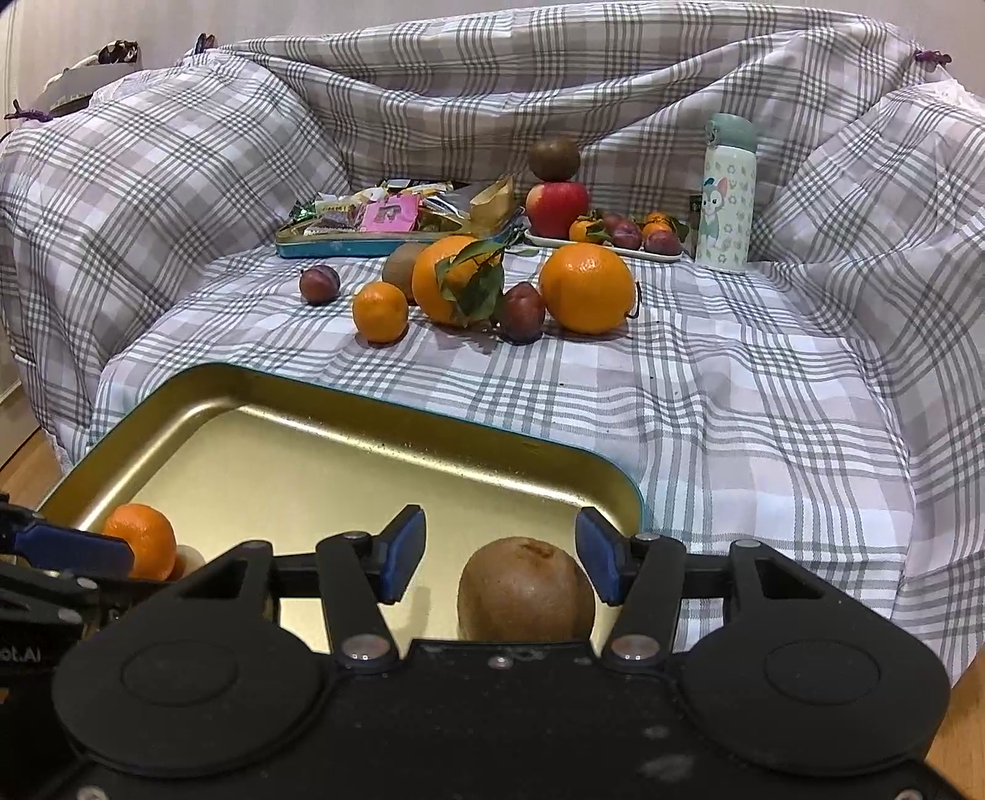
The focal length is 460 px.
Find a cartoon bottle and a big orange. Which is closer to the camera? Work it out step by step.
Cartoon bottle: pixel (730, 157), depth ~ 41.7 cm
Big orange: pixel (586, 284), depth ~ 31.1 cm
Compare the depths: 31.1 < 41.7
Answer: big orange
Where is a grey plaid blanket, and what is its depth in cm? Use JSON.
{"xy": [801, 404], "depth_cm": 27.4}
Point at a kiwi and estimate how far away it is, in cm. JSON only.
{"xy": [552, 159], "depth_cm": 48.2}
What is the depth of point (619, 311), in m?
0.32
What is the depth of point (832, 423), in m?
0.25
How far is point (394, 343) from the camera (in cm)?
33.7
